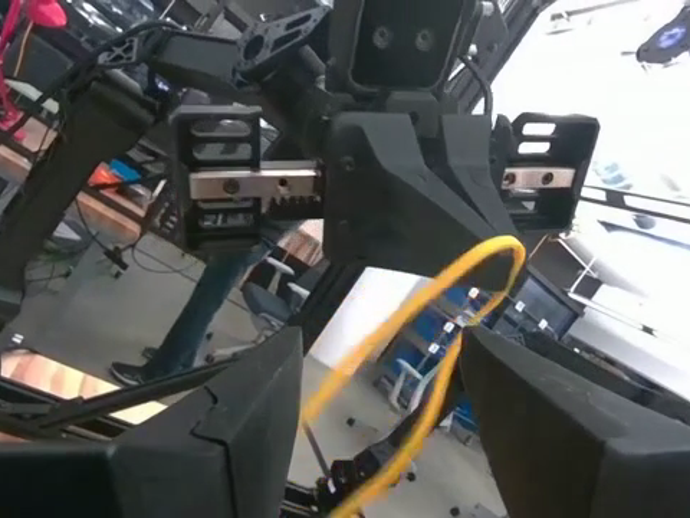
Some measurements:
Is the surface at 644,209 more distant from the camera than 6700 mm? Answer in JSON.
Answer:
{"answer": false}
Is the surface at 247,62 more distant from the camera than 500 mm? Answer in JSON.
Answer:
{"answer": false}
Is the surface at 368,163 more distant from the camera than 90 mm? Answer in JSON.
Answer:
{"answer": true}
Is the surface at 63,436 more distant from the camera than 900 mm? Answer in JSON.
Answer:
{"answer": false}
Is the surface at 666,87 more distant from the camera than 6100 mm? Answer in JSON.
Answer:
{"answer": false}
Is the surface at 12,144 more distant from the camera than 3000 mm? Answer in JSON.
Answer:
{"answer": false}
